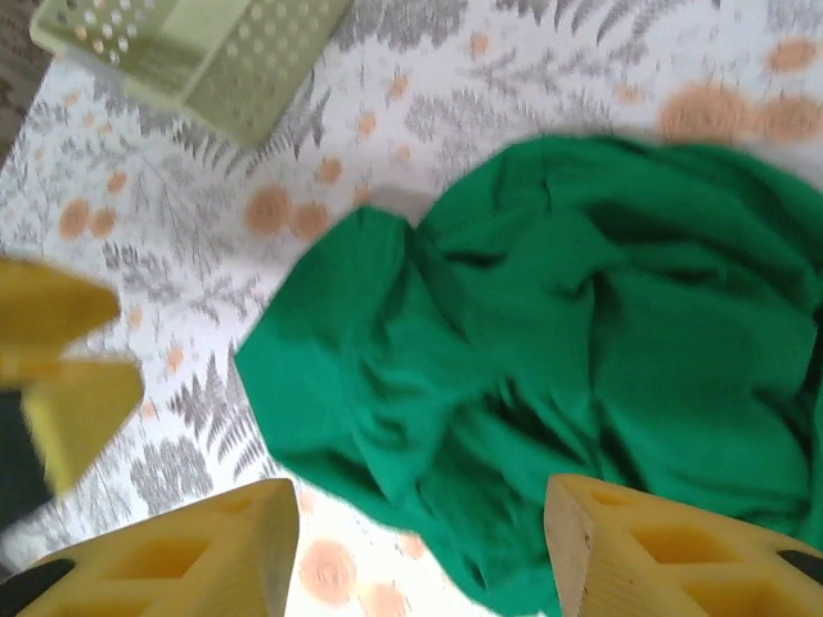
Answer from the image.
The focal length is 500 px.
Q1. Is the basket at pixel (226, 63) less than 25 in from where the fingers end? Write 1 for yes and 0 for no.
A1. 1

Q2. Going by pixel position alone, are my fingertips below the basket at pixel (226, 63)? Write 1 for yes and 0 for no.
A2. 1

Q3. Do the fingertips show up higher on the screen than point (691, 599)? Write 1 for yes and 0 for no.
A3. 1

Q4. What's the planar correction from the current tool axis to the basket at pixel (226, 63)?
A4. 4.8 in left / 3.1 in up

